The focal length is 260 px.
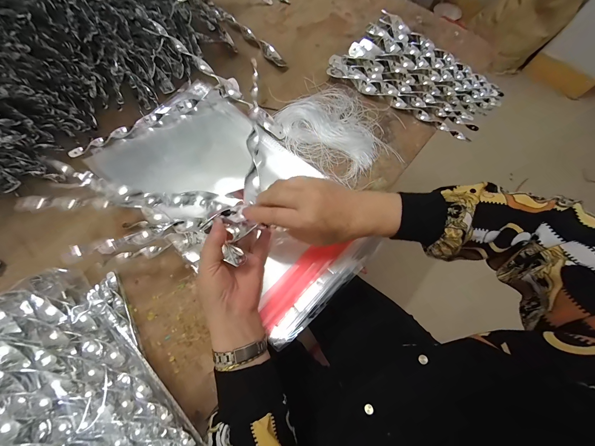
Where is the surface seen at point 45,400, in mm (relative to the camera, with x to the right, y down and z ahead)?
(-254, 178, 258)

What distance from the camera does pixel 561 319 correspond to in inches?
9.05

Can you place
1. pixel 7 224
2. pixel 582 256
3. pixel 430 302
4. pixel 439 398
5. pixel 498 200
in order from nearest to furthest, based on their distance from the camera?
pixel 582 256 < pixel 498 200 < pixel 7 224 < pixel 439 398 < pixel 430 302

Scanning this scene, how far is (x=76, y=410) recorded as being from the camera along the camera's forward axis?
0.848 feet

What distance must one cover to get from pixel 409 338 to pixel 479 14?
1967mm

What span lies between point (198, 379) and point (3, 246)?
0.360m

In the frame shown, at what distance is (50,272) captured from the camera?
34.0 centimetres

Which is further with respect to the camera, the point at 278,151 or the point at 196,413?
the point at 278,151

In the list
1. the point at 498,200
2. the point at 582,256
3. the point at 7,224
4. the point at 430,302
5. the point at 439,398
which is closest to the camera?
the point at 582,256

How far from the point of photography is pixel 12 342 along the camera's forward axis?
28.1 cm

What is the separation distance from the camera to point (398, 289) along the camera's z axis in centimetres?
112.6

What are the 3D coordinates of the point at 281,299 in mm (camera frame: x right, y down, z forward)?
(-21, 106, 353)

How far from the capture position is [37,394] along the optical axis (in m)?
0.260

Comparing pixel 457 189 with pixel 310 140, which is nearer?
pixel 457 189

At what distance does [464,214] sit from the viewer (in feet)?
0.929

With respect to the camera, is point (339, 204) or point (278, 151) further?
point (278, 151)

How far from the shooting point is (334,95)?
1.627ft

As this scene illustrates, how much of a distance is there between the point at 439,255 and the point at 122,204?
0.400 m

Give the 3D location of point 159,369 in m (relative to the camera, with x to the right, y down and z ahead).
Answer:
(-0.176, 0.186, 0.326)

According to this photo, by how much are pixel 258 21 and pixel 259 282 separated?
0.576 metres

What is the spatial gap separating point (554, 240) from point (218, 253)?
356mm

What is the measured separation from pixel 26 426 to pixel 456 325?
3.942ft

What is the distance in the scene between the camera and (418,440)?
49.3 centimetres
